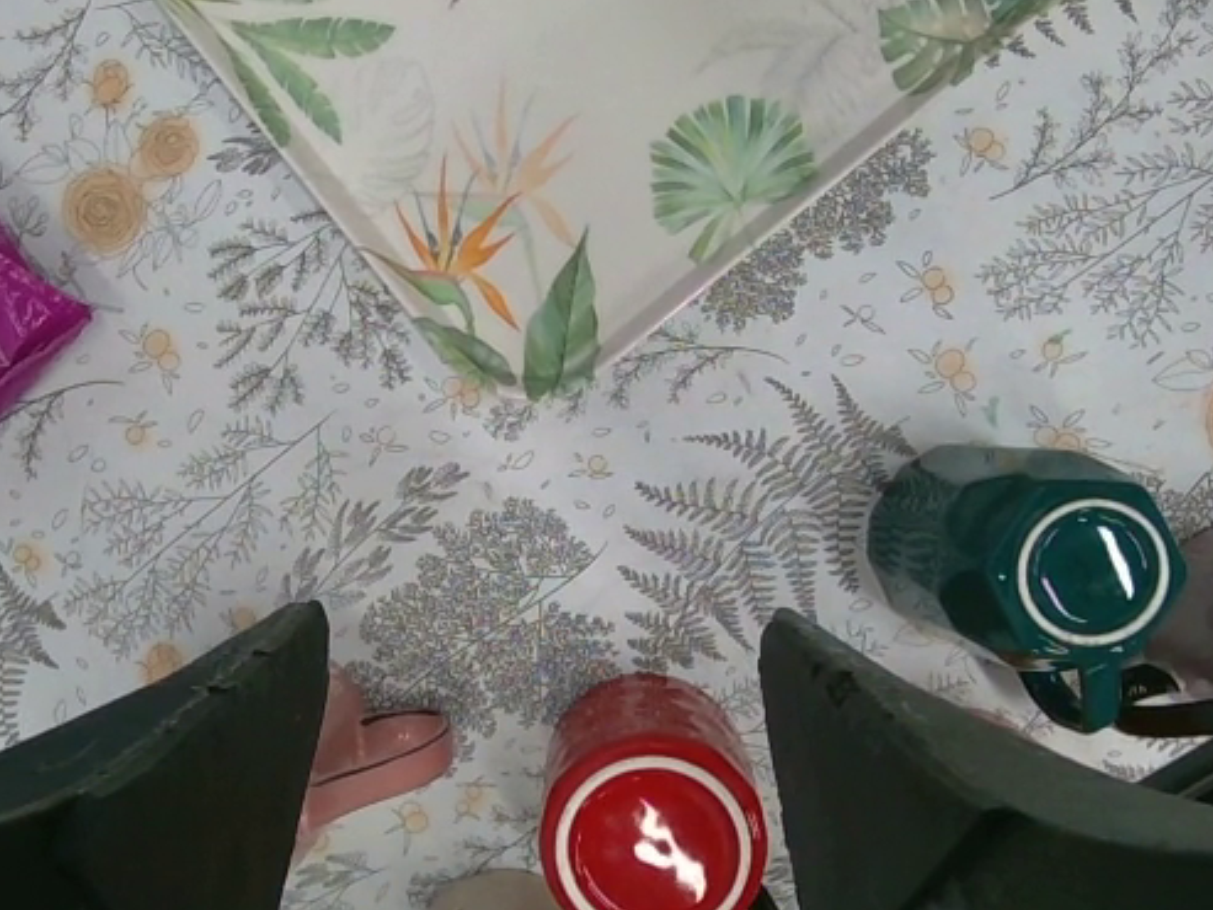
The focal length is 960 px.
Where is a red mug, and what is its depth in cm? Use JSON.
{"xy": [653, 817], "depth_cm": 34.0}
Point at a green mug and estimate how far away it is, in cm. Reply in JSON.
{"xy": [1029, 552], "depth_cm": 30.0}
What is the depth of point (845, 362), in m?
0.411
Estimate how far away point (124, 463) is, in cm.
43.7
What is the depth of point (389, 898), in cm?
43.8
